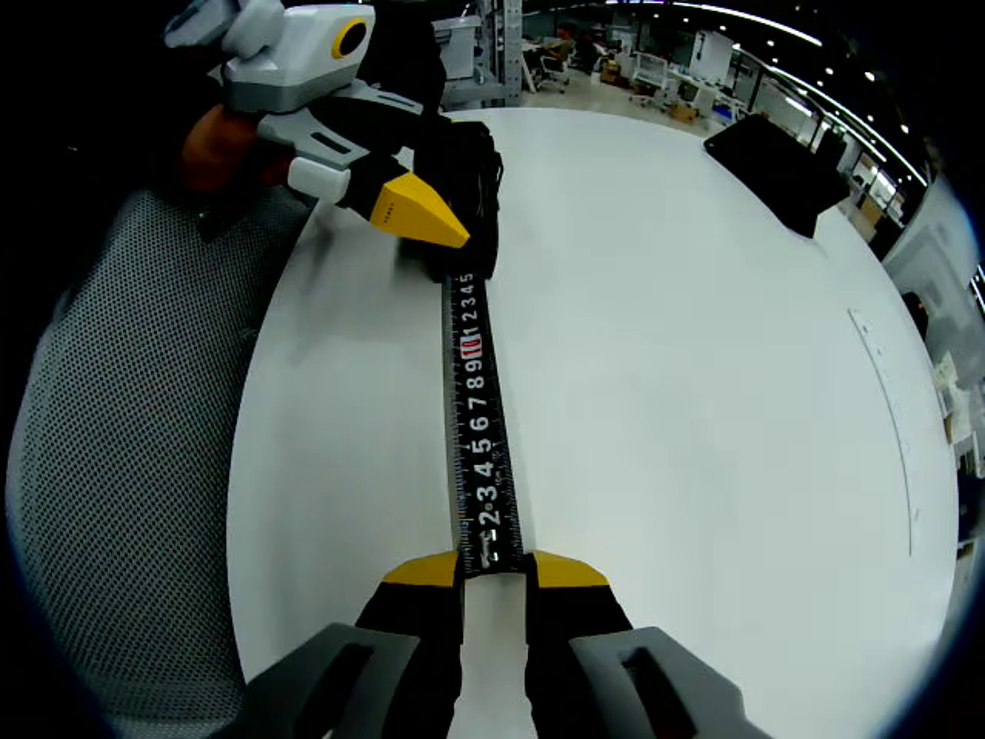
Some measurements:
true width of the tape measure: 23 mm
